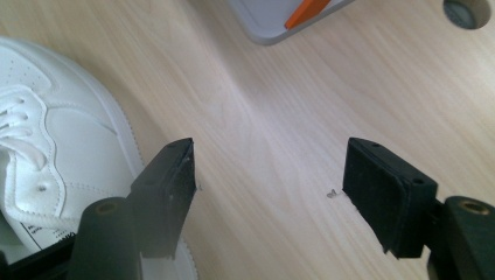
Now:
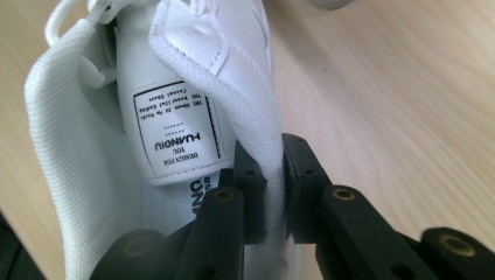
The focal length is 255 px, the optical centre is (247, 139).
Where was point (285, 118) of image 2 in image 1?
[222, 129]
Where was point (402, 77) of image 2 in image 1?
[320, 101]
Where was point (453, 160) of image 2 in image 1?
hidden
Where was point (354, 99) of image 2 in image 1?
[280, 117]
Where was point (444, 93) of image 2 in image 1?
[354, 117]
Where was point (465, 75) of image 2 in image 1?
[370, 103]
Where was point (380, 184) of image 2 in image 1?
[299, 190]
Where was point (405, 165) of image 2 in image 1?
[322, 174]
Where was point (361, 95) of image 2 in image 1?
[286, 114]
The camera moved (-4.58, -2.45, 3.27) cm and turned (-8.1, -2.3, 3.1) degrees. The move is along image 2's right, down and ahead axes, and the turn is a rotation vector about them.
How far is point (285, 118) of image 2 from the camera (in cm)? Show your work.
In image 1: (222, 129)
Lens distortion: small
Without the rotation = (222, 129) rotated by (8.1, 2.3, -3.1) degrees = (231, 94)
Disparity in x = 231 − 285 = -54 px
Pixels from centre = 231 − 247 = -16 px
Depth = (focal length × move right − pixels from centre × move ahead) / disparity = (255 × (-4.58) − (-16) × 3.27) / (-54) = (-1167.9 − (-52.32)) / (-54) = -1115.58 / (-54) = 20.7 cm
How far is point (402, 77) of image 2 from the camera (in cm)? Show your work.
In image 1: (320, 101)
Lens distortion: small
Without the rotation = (320, 101) rotated by (8.1, 2.3, -3.1) degrees = (331, 58)
Disparity in x = 331 − 402 = -71 px
Pixels from centre = 331 − 247 = 84 px
Depth = (focal length × move right − pixels from centre × move ahead) / disparity = (255 × (-4.58) − 84 × 3.27) / (-71) = (-1167.9 − 274.68) / (-71) = -1442.58 / (-71) = 20.3 cm
